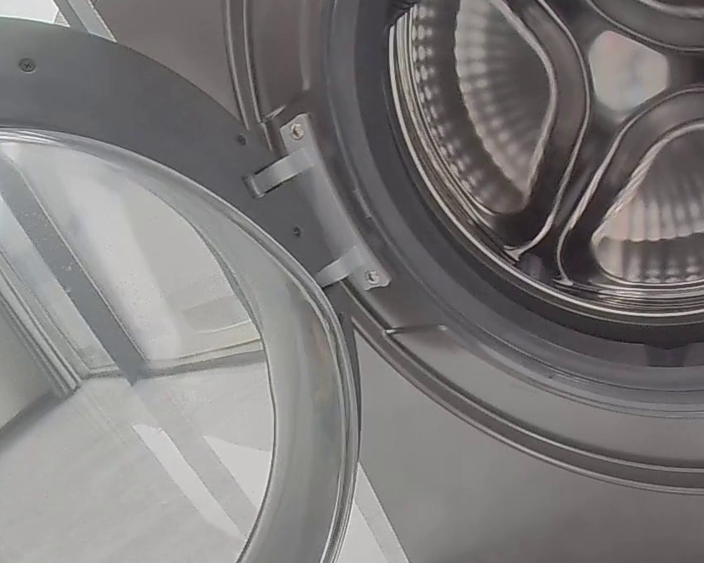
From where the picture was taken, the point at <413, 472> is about 383 millimetres away.
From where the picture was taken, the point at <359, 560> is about 535 millimetres away.
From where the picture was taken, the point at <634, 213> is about 455 millimetres away.
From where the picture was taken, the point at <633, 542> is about 270 millimetres away.
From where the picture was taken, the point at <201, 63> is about 293 millimetres away.
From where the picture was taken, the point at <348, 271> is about 285 millimetres away.
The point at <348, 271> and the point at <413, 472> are 215 millimetres apart.
